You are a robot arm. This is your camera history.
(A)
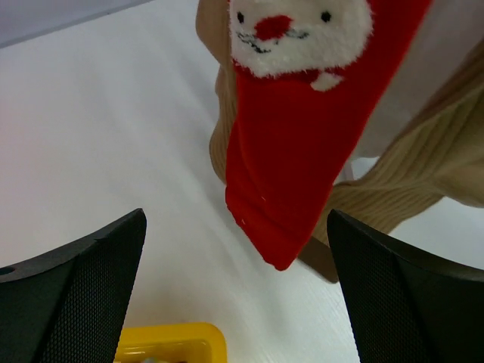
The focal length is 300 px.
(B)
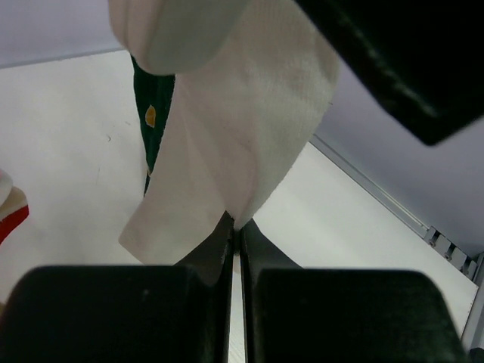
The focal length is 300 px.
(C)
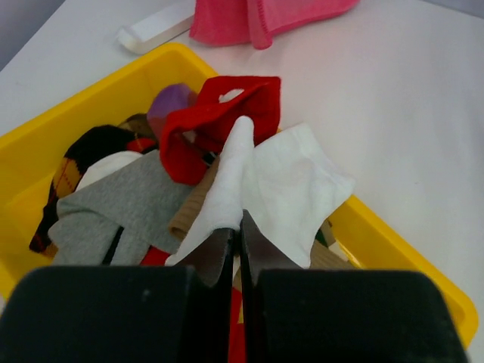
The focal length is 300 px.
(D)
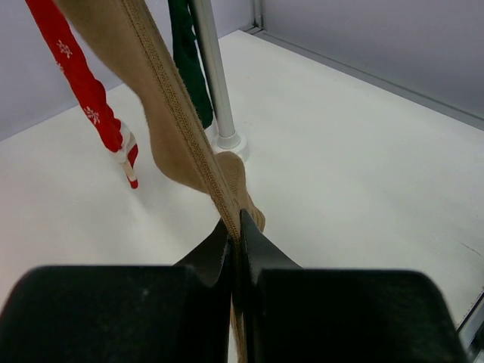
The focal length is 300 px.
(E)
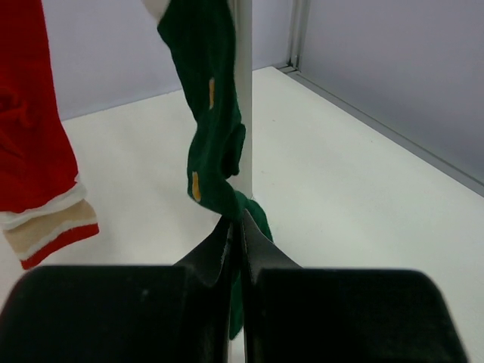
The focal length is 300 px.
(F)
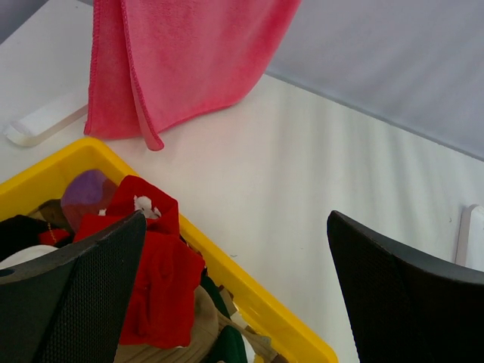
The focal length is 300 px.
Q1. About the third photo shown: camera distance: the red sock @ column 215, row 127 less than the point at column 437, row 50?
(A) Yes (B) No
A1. A

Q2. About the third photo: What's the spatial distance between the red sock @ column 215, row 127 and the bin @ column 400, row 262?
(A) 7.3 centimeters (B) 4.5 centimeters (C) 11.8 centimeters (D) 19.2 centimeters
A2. D

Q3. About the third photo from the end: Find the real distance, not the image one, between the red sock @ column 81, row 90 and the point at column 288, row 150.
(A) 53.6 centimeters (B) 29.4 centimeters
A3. B

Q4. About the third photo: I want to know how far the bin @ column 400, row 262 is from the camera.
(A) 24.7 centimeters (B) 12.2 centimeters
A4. A

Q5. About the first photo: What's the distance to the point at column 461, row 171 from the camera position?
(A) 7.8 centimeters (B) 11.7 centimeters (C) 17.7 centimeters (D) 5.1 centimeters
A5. C

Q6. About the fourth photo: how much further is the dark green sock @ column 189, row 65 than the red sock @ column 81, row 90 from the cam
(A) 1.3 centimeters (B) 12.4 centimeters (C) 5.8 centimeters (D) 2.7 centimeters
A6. C

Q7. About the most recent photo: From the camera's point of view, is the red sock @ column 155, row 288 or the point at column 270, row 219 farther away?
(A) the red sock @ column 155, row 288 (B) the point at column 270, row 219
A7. B

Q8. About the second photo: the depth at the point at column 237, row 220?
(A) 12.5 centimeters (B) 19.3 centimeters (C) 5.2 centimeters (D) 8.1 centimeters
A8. A

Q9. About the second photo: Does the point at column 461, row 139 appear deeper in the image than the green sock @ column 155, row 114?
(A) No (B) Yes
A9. B

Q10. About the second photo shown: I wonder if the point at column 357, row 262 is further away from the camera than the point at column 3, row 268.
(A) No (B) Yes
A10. B

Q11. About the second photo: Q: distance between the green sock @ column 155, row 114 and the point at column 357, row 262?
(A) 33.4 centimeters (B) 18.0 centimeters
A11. A

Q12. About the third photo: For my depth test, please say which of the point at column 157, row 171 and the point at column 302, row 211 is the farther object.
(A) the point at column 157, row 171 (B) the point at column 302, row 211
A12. A

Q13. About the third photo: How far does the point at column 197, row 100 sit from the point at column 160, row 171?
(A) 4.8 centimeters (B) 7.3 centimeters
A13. B

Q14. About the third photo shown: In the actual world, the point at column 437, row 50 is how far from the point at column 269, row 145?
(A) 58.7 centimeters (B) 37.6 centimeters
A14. B

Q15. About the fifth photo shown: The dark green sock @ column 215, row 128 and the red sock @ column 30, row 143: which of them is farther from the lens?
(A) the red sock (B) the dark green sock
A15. A

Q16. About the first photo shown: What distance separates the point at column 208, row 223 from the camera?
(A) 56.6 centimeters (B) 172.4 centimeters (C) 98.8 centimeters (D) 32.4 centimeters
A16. D

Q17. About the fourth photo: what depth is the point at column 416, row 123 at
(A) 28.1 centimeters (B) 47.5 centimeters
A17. B

